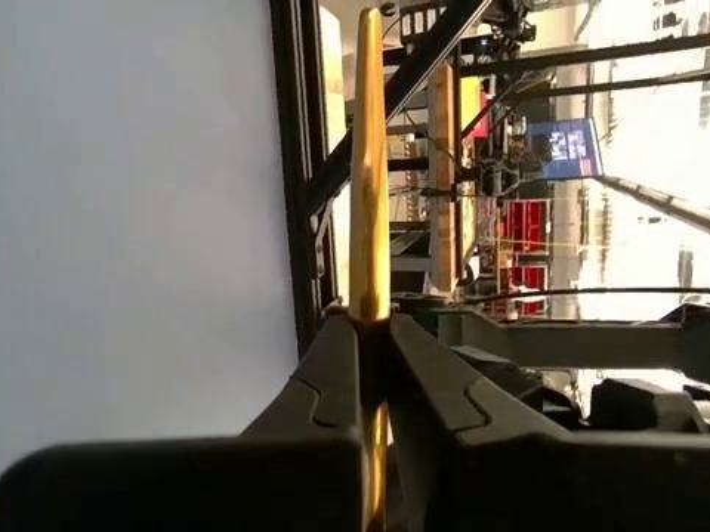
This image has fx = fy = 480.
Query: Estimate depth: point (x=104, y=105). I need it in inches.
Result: ~9.1 in
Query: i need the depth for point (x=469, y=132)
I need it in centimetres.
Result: ~160.9 cm
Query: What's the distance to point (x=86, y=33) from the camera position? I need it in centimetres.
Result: ~22.0 cm
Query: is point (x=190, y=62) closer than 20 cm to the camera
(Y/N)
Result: N
